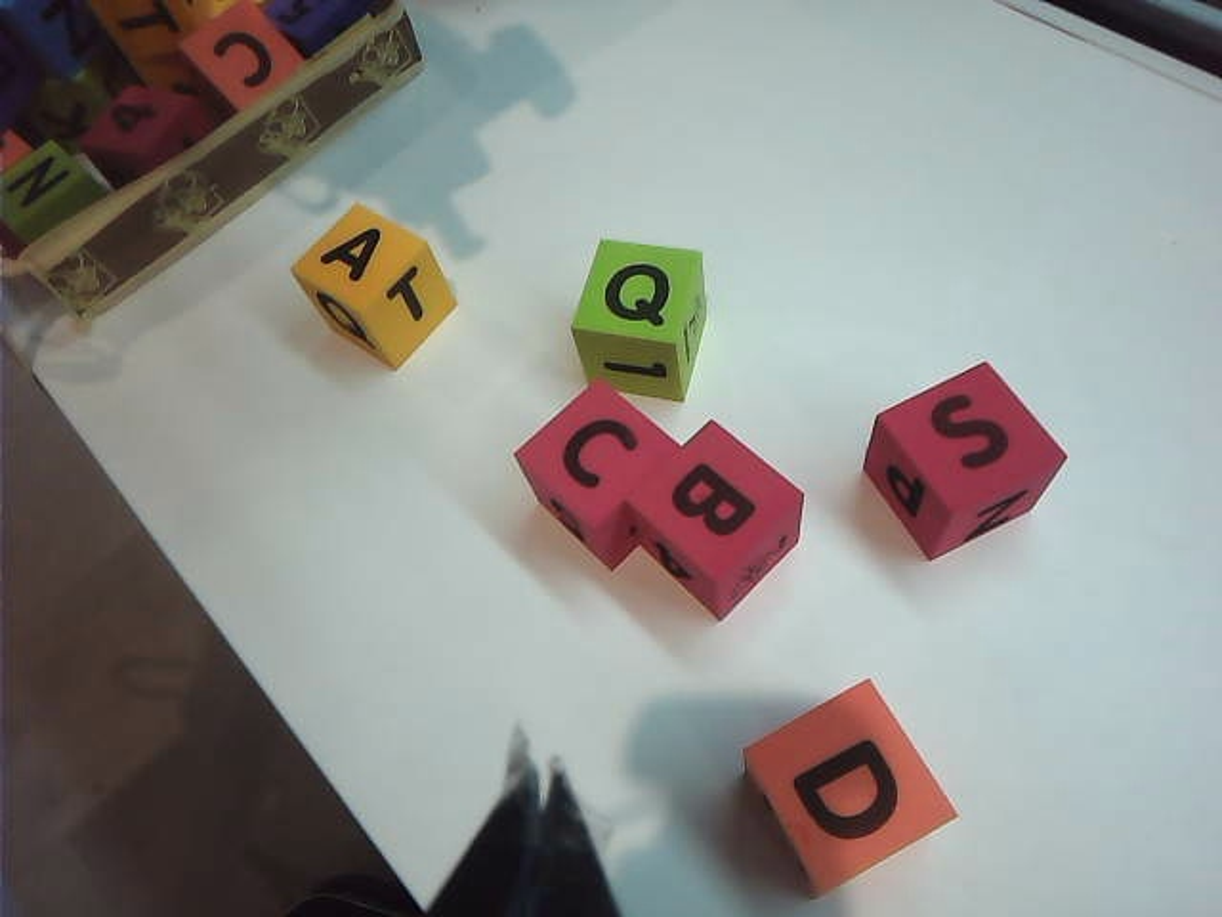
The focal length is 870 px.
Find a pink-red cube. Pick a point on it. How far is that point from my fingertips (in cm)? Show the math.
Where the fingertips would meet: pixel (541, 794), depth: about 9.6 cm
Pink-red cube: pixel (961, 459), depth: about 33.6 cm
Forward = object depth - fingertip depth = 33.6 - 9.6 = 24.0 cm
Right of the fingertips: about 14.0 cm
Down from the fingertips: about -3.6 cm
Straight-line distance = sqrt(forward^2 + right^2 + down^2) = sqrt(24.0^2 + 14.0^2 + (-3.6)^2) = 28.0 cm
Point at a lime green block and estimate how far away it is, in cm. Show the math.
Position in the image: (638, 323)
Edges: (579, 307), (702, 328)
Span in pixels = sqrt((702 - 579)^2 + (328 - 307)^2) = 125 px
Physical span: about 6.0 cm
Depth = focal length * physical span / span in pixels = 870 * 6.0 / 125 = 41.8 cm
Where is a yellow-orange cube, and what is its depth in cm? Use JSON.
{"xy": [371, 276], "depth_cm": 42.0}
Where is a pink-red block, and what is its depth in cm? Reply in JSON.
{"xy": [583, 463], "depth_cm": 35.9}
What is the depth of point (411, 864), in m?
0.346
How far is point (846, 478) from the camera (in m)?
0.393
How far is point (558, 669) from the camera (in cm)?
37.2
